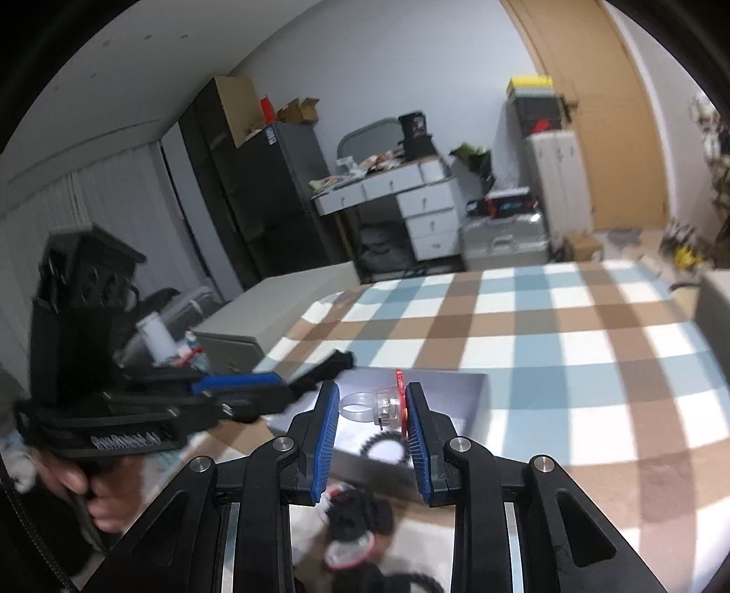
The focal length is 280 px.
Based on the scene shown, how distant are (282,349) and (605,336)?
1.730ft

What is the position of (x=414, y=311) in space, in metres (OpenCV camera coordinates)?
(0.072, -0.009, 0.481)

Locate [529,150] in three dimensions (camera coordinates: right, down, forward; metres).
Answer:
(0.911, -0.975, 1.245)

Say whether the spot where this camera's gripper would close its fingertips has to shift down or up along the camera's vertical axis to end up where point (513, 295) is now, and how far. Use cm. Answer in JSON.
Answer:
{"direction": "up", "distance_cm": 7.2}

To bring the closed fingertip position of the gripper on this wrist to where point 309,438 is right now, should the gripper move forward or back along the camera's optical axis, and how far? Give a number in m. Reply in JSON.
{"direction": "back", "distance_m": 0.050}

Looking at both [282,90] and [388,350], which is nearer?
[388,350]

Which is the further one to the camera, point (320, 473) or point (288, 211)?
point (288, 211)

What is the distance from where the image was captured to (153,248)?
2.494 metres

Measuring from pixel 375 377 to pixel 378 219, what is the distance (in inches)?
82.54

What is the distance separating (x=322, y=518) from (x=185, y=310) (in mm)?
1710

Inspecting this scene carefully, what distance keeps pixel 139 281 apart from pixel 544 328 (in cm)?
356.1

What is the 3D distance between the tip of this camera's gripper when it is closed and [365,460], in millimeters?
80

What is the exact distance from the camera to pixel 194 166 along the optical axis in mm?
2181

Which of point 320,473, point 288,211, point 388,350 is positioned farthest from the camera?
point 288,211

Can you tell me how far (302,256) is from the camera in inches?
86.00

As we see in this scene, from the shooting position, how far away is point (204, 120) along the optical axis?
1.828 metres

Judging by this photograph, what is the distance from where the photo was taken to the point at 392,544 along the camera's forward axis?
6.32 inches

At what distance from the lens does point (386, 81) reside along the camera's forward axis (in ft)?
5.098

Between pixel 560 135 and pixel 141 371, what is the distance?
1.717m

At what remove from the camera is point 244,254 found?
8.362 feet

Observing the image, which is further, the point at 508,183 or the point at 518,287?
the point at 508,183

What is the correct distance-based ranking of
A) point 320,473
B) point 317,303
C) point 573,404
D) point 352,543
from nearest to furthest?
point 320,473
point 352,543
point 573,404
point 317,303

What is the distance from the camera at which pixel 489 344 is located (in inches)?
13.20

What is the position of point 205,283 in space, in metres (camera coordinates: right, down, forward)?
(-2.011, -0.407, 2.944)

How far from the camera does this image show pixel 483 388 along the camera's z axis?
19.6 cm

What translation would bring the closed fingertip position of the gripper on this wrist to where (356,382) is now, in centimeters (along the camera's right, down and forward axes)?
(-1.9, 3.2, 16.1)

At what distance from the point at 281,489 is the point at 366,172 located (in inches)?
75.50
